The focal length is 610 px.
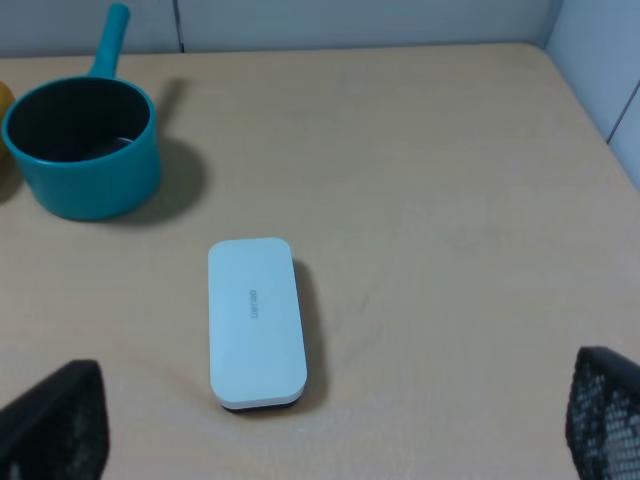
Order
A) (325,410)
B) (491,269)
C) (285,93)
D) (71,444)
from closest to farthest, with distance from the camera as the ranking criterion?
(71,444)
(325,410)
(491,269)
(285,93)

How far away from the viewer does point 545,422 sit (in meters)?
0.405

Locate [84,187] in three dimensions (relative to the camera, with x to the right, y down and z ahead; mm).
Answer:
(-181, -41, 467)

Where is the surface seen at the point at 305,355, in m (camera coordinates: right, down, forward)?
(-0.012, 0.081, 0.428)

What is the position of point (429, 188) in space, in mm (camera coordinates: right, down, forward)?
(96, -47, 544)

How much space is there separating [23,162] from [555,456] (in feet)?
1.390

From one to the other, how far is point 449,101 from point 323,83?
132 mm

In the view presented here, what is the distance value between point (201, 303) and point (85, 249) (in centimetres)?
10.8

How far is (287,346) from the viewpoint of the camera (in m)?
0.404

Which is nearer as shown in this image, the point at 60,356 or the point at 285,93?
the point at 60,356

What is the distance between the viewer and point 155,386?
16.09 inches

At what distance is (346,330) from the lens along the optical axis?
1.453 feet

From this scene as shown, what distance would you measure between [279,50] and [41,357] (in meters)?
0.415

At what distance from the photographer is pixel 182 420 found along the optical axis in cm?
39.4

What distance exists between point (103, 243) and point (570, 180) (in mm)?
410

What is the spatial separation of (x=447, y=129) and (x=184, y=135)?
0.254 meters

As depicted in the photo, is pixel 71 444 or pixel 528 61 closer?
pixel 71 444

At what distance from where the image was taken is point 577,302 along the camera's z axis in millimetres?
470

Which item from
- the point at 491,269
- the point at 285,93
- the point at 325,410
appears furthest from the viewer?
the point at 285,93

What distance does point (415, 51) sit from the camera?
26.98 inches

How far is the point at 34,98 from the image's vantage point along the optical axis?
489 mm

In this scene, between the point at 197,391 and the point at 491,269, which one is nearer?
the point at 197,391

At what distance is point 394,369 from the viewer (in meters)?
0.424
